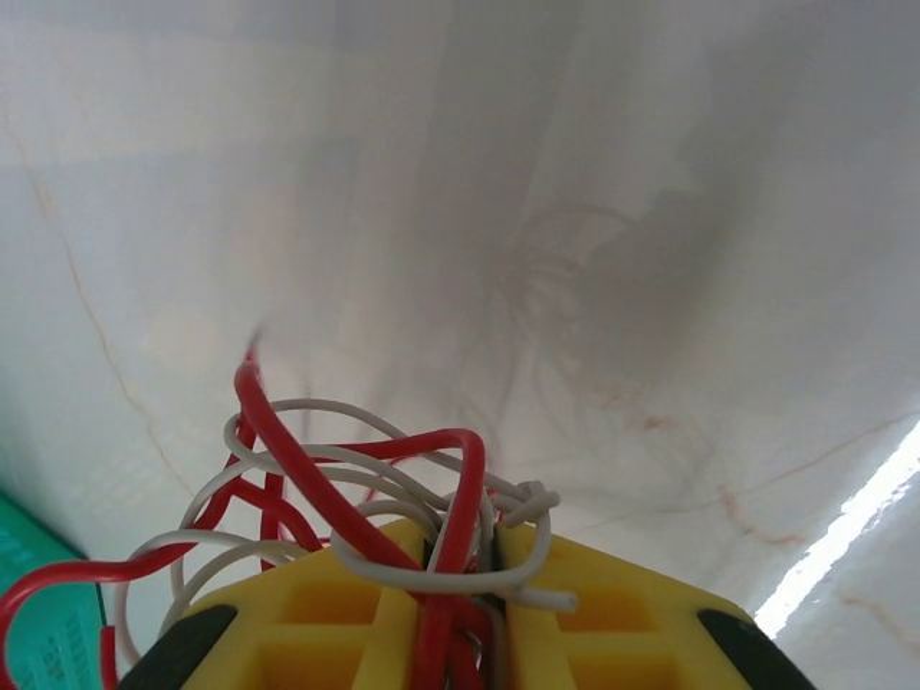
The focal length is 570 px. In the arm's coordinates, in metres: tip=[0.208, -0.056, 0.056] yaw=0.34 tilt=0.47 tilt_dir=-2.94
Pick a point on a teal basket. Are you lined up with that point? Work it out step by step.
Teal basket: at (52, 647)
Going straight down, the gripper lands at: (553, 423)
Gap right in the picture: about -0.237 m
Gap up in the picture: about -0.179 m
Picture right, in the arm's axes = (cos(yaw), sin(yaw)) = (cos(0.34), sin(0.34)) = (0.943, 0.333)
Picture up, in the arm's axes = (-sin(yaw), cos(yaw)) = (-0.333, 0.943)
Move = gap right * picture right + gap up * picture up = -0.237 * (0.943, 0.333) + (-0.179) * (-0.333, 0.943) = (-0.164, -0.248) m
New position = tip + move = (0.208, -0.056) + (-0.164, -0.248) = (0.044, -0.304) m
Distance to move = sqrt((-0.164)^2 + (-0.248)^2) = 0.297 m
Lined up (within 0.02 m)? 0.297 >= 0.02, so no
